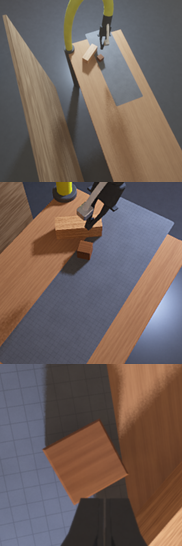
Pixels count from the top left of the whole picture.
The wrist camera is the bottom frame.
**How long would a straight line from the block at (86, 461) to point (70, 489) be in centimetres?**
2.0

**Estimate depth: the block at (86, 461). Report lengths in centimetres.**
18.5

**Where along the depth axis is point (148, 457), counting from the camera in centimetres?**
23.4

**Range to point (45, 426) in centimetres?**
22.2

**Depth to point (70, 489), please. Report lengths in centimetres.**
18.5

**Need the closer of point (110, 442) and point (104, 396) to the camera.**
point (110, 442)

